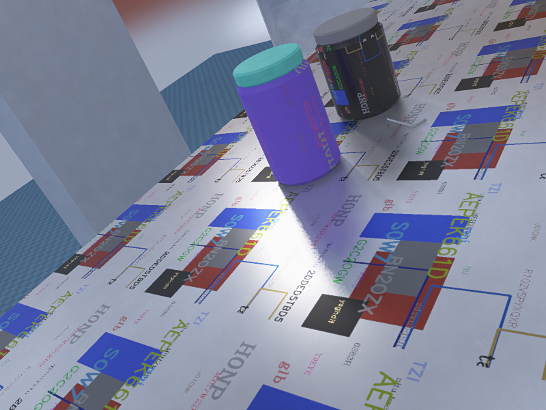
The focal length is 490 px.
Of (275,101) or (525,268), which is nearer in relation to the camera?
(525,268)

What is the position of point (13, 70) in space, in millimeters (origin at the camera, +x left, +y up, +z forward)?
(767, 396, 1458)

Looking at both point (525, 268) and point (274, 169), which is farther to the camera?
point (274, 169)

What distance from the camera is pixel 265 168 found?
60.4 centimetres

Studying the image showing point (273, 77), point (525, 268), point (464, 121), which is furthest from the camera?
point (464, 121)

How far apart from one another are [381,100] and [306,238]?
9.43 inches

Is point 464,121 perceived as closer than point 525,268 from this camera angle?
No

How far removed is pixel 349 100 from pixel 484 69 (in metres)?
0.17

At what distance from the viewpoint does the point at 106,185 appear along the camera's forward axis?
1.70m

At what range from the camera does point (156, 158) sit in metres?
1.86

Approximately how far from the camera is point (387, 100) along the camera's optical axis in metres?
0.60

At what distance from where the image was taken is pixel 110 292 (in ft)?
1.63

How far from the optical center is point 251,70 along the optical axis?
47.5 centimetres

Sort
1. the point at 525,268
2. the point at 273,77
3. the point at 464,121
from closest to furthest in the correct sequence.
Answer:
1. the point at 525,268
2. the point at 273,77
3. the point at 464,121

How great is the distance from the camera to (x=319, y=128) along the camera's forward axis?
19.92 inches

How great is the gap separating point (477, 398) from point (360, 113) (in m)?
0.41

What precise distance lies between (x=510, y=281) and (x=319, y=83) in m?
0.54

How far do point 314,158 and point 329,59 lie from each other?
0.470 feet

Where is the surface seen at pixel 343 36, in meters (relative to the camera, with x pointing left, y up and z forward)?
(-0.080, 0.191, 0.561)

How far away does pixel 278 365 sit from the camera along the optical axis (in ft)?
1.09

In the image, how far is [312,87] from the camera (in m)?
0.49

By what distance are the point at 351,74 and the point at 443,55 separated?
7.65 inches

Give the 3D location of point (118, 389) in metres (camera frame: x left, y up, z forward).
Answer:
(0.117, -0.140, 0.373)
